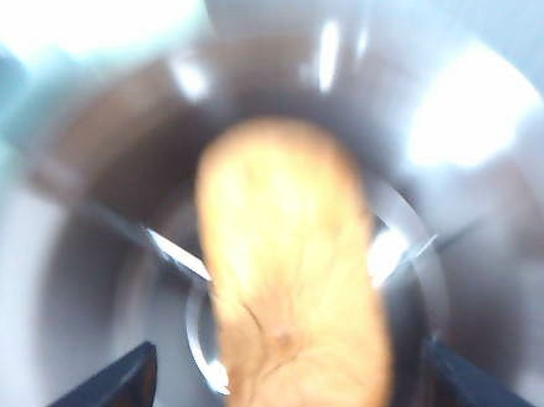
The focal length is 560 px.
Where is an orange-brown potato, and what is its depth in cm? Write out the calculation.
Position in the image: (296, 288)
Edge pixels: (212, 300), (370, 276)
Size in pixels = √((370 - 212)² + (300 - 276)²) = 160 px
Physical size ≈ 4.1 cm
Depth = focal length × physical size / size in pixels = 560 × 4.1 / 160 = 14.3 cm
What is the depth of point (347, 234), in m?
0.14
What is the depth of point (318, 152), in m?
0.15
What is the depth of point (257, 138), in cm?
15.0
